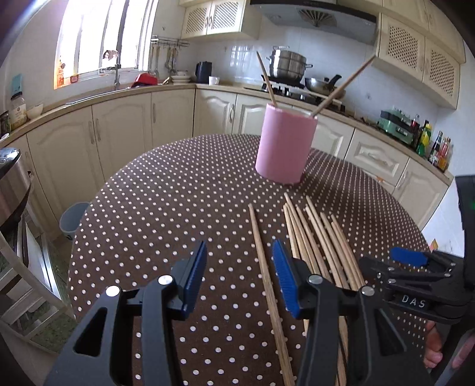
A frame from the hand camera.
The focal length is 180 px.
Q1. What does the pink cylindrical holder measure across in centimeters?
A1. 7.8

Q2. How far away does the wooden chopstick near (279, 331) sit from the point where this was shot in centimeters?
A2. 10.5

